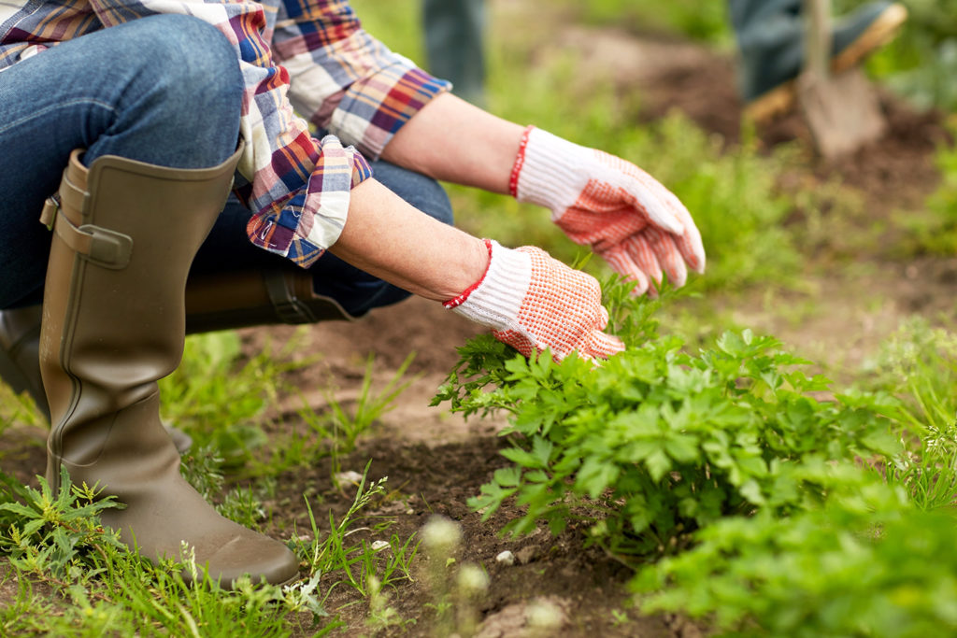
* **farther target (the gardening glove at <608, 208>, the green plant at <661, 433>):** the gardening glove
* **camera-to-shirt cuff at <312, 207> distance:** 112.1 centimetres
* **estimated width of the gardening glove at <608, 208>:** 9.3 centimetres
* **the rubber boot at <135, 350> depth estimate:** 114.8 centimetres
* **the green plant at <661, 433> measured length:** 35.1 centimetres
